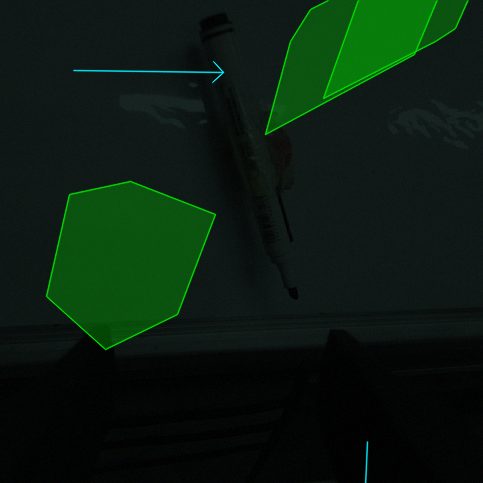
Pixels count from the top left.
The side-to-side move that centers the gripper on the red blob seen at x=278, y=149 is 3 centimetres to the right.
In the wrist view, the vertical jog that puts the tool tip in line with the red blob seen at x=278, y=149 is 2 centimetres up.
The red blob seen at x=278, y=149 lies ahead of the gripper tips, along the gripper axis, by 13 centimetres.
